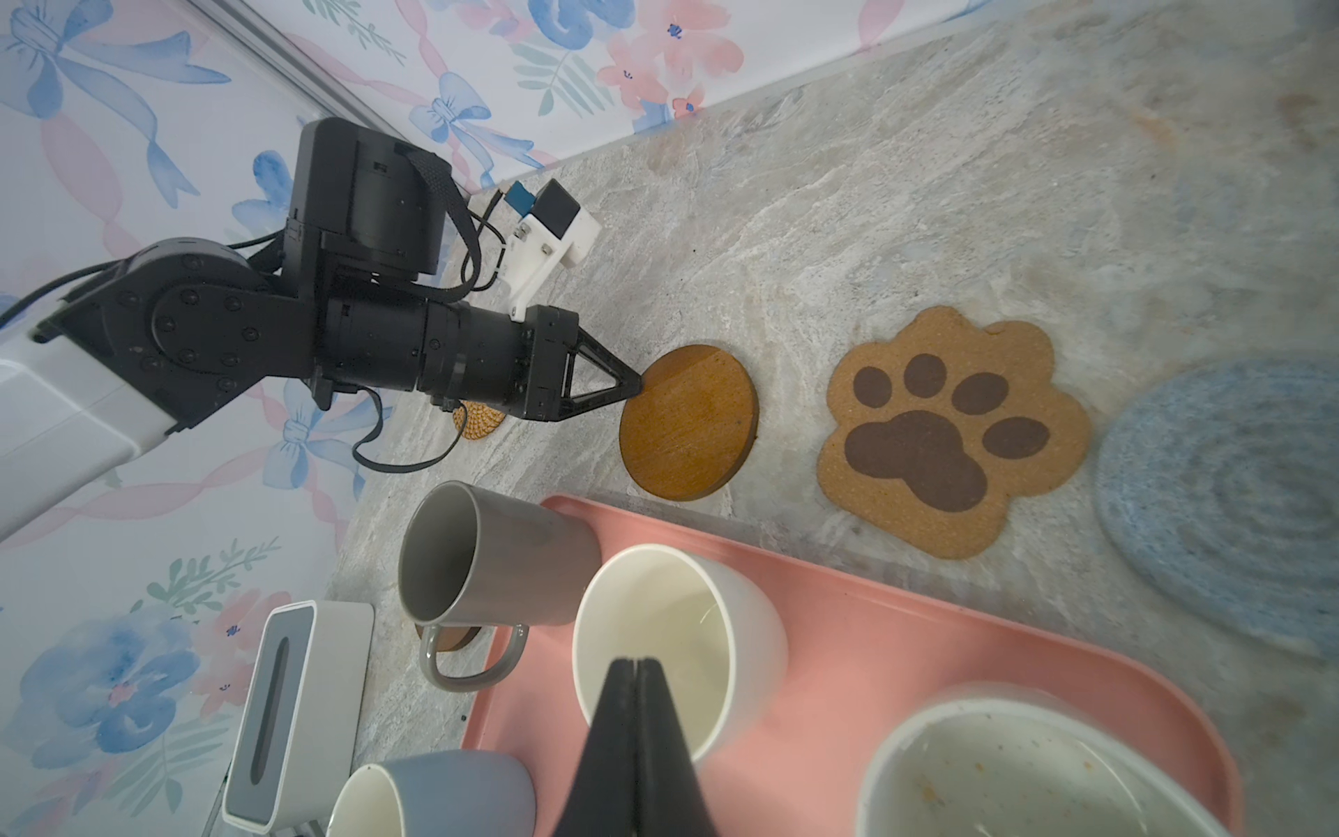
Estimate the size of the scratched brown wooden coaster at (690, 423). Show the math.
True span ≈ 10.8 cm
Opposite edges: (649, 492), (731, 355)
Span in the image = √((731 − 649)² + (492 − 355)²) = 160 px
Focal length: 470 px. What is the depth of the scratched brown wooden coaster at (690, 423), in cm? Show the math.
Depth = focal length × true span / span in the image = 470 × 10.8 / 160 = 31.7 cm
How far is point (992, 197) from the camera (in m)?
0.271
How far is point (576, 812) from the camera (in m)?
0.061
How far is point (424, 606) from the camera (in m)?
0.290
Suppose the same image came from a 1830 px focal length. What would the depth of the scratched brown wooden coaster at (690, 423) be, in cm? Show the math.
Depth = focal length × true span / span in the image = 1830 × 10.8 / 160 = 123.5 cm
